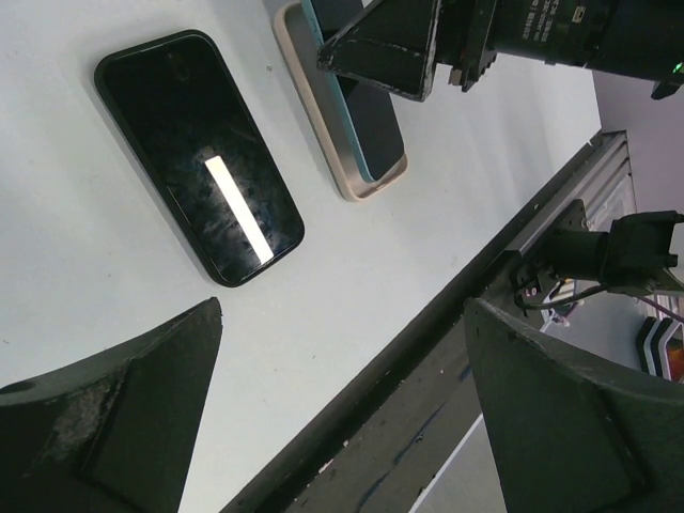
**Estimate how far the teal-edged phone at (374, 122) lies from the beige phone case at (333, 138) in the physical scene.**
1.3 inches

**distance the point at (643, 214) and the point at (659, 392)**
19.1 inches

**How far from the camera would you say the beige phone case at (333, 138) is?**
12.6 inches

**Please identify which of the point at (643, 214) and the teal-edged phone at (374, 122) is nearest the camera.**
The teal-edged phone at (374, 122)

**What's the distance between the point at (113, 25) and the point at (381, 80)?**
6.0 inches

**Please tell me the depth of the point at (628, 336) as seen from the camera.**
29.6 inches

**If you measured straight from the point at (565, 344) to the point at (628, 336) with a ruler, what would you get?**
32.0 inches

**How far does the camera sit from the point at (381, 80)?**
9.9 inches

